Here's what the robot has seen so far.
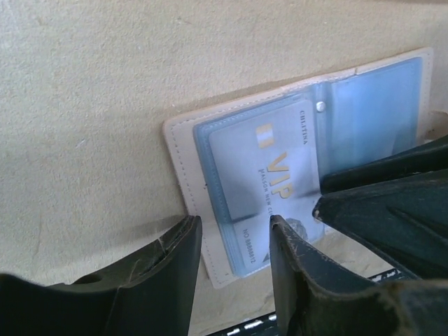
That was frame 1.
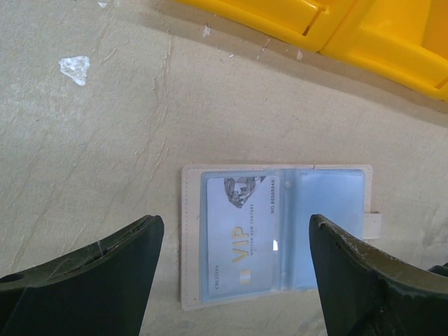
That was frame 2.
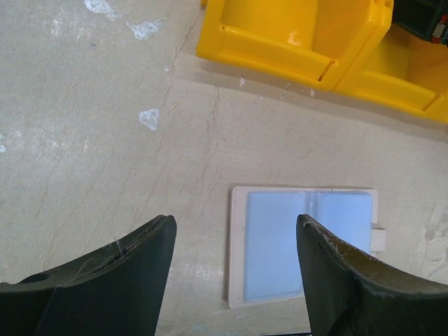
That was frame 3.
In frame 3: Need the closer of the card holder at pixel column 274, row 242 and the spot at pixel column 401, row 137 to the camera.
card holder at pixel column 274, row 242
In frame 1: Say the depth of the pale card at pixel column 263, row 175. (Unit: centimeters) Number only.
16
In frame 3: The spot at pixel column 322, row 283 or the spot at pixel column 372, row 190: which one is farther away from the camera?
spot at pixel column 372, row 190
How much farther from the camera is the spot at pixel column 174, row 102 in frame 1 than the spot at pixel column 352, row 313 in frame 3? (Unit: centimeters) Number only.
6
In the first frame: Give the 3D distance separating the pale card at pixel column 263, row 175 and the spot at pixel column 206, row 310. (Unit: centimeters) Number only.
9
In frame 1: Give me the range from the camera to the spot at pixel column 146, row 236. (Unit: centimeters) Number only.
15
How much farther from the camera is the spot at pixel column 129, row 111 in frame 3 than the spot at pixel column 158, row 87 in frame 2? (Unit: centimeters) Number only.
4
